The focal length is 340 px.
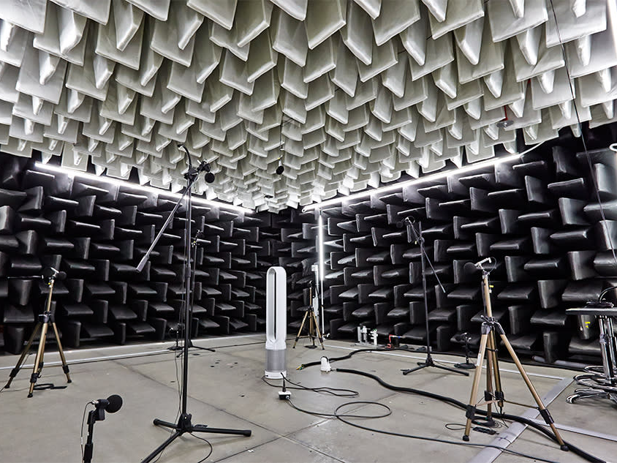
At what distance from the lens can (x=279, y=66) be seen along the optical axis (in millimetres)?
3137

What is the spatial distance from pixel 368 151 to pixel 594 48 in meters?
2.30

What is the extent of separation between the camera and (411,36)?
261 centimetres

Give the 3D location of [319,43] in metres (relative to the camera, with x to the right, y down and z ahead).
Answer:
(0.08, -1.39, 2.54)

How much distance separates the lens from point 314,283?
6447 mm

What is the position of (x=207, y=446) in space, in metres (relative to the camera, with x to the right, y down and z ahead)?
(-0.58, 1.23, 1.95)

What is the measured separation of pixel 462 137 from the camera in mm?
4099

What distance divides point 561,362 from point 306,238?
187 inches

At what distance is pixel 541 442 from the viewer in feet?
6.53

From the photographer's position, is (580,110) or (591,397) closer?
(591,397)

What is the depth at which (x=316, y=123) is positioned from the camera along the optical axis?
3.82 metres

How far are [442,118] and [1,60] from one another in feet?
13.1

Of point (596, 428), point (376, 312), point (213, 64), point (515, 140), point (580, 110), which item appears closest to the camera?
point (596, 428)

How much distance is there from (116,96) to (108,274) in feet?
9.92

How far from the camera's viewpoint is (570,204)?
13.3 feet

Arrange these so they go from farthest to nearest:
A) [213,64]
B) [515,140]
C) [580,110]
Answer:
[515,140], [580,110], [213,64]

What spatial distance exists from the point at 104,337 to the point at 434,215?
5457mm

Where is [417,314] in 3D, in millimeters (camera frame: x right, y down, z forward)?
(1639, 1250, 5206)

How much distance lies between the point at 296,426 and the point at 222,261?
186 inches

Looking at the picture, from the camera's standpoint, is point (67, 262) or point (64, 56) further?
point (67, 262)

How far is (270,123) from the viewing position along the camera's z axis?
3.80 metres

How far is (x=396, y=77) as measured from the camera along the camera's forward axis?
3101 mm

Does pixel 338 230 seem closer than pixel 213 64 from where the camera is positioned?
No
